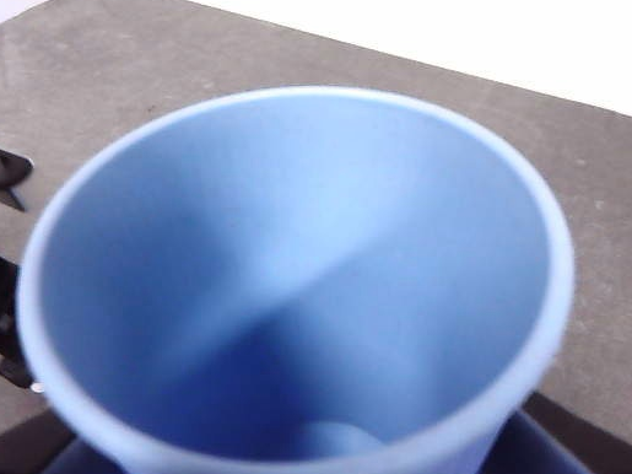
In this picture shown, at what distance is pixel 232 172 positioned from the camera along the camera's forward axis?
0.12m

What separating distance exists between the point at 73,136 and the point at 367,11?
1.417 feet

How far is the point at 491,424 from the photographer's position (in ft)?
0.20

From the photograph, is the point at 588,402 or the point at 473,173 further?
the point at 588,402

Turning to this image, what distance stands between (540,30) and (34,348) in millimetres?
749

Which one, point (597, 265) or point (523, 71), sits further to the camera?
point (523, 71)

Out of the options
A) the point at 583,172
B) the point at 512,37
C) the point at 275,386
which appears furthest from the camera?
the point at 512,37

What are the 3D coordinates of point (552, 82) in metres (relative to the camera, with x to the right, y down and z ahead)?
(0.306, -0.199, 0.729)

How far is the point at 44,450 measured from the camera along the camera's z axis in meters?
0.08

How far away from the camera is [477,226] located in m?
0.10

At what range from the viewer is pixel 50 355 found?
0.07 meters

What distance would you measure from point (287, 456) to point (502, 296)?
0.09 metres

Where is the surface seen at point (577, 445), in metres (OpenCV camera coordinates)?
(0.041, 0.033, 0.088)

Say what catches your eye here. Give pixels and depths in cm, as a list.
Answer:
- cup (300, 307): 14.0 cm

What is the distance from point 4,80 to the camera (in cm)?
72.3

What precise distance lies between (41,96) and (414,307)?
708 mm

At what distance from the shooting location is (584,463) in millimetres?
82

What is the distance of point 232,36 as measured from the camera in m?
0.84
